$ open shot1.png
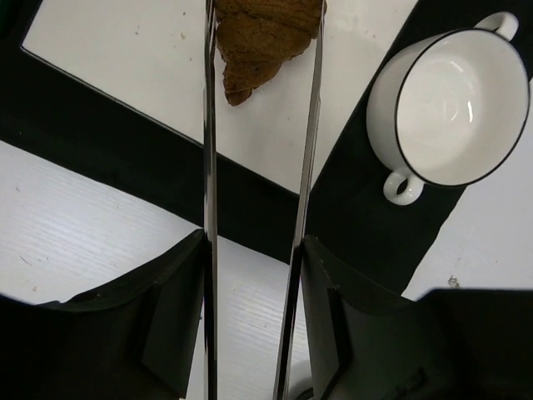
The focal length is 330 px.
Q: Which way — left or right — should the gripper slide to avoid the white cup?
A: left
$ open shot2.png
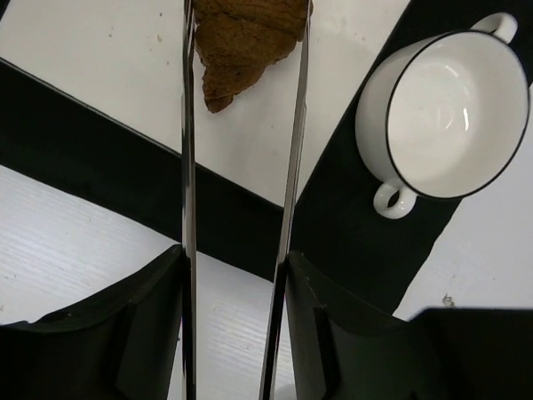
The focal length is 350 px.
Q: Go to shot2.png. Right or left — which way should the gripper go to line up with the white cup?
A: right
